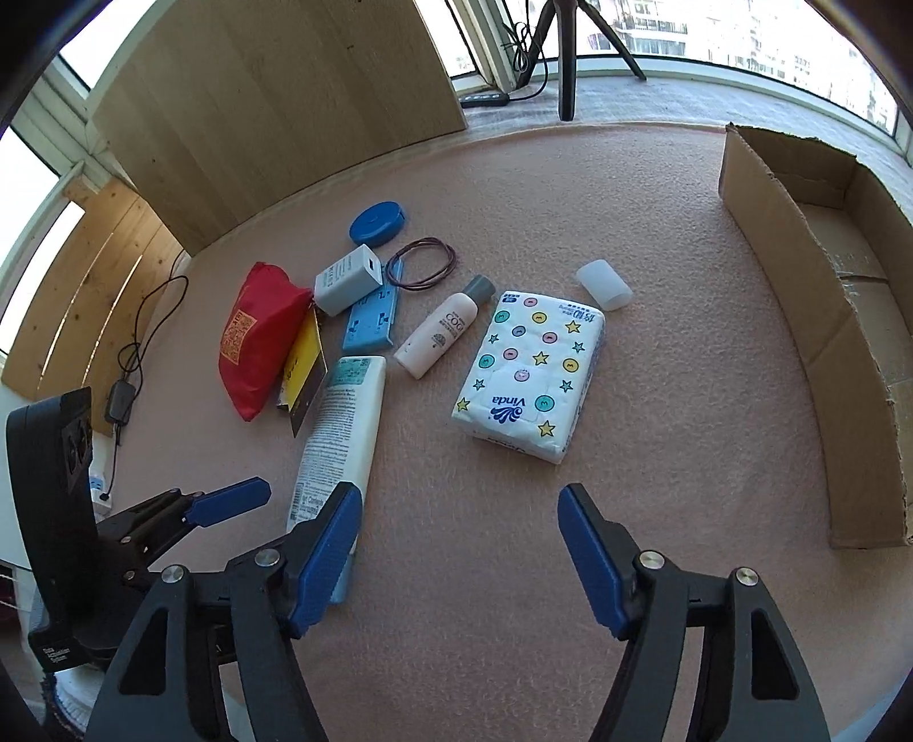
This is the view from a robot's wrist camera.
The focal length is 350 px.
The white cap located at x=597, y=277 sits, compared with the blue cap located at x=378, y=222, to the right in the photo.
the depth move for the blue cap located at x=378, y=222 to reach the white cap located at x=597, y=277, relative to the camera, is closer
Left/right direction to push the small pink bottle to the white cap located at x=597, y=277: right.
